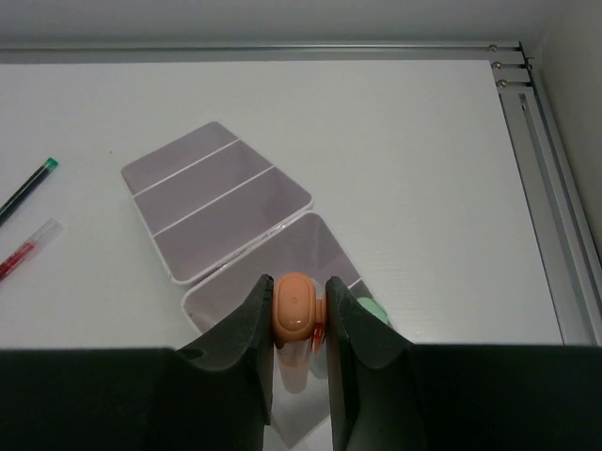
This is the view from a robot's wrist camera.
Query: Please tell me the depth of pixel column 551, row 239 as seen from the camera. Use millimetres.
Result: 359 millimetres
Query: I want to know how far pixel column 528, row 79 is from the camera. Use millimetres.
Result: 447 millimetres
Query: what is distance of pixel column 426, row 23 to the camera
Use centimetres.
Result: 46.2 centimetres
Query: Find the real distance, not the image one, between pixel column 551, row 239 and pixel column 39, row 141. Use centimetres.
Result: 54.2 centimetres
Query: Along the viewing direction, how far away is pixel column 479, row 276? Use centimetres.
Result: 33.5 centimetres
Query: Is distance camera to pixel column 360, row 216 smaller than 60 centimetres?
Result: yes
